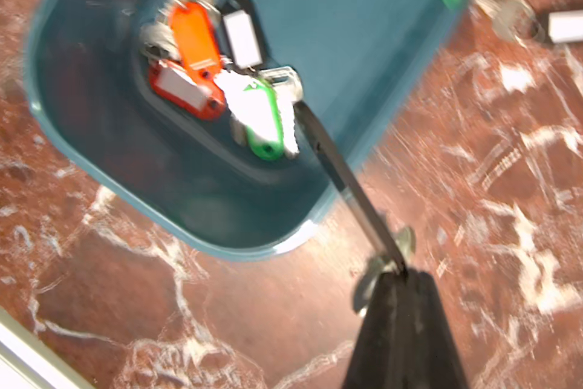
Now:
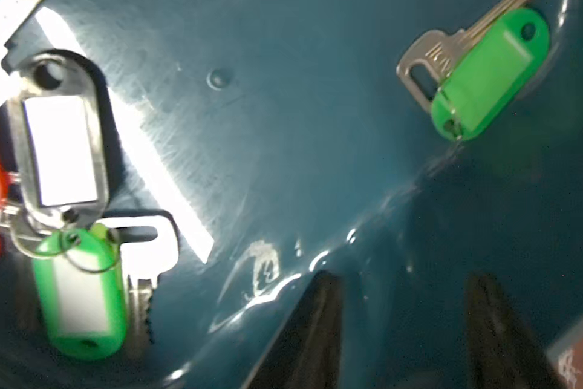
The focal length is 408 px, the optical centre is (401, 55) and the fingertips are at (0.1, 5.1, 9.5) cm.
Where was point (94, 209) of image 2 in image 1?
[259, 68]
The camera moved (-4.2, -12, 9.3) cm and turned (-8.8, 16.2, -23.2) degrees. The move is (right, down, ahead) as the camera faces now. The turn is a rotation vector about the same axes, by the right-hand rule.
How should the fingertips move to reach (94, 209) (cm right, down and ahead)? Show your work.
In image 1: (259, 68)
Lens distortion: small
Corrected for the turn = (259, 68) rotated by (8.8, -16.2, 23.2) degrees = (132, -90)
Parallax in y = -90 − 209 = -299 px
Pixels from centre = -90 − 55 = -145 px
Depth = (focal length × move down − pixels from centre × move ahead) / parallax = (408 × (-12) − (-145) × 9.3) / (-299) = (-4896 − (-1348.5)) / (-299) = -3547.5 / (-299) = 11.9 cm
Right of the camera ≈ -9.0 cm
Down from the camera ≈ 4.2 cm
From the fingertips = (right, down, depth) − fingertips = (-9.0, 4.2, 11.9) − (0.1, 5.1, 9.5) = (-9.1, -0.9, 2.4) cm
Is that point where the fingertips would close? no
